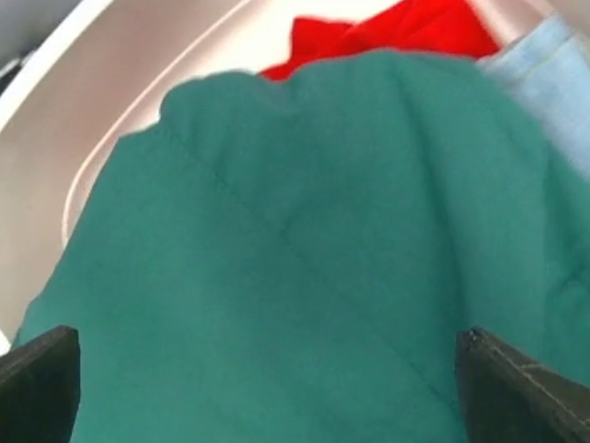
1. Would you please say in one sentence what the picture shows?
The picture shows green, red and light blue fabrics in what looks like a pale container, with dark gripper fingers at the lower edges.
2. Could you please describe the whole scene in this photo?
A large piece of dark green fabric fills most of the view, with some red fabric and light blue fabric behind it. They appear to be resting in a pale, smooth container with a curved edge. Two dark gripper fingers show at the lower left and lower right.
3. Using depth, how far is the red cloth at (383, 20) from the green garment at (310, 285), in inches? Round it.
roughly 5 in
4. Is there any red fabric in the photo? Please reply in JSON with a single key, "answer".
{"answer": "yes"}
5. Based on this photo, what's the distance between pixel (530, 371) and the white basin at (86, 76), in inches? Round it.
approx 9 in
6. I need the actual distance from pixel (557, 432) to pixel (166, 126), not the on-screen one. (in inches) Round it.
The distance is about 7 in.
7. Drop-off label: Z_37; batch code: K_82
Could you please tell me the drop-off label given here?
Z_37
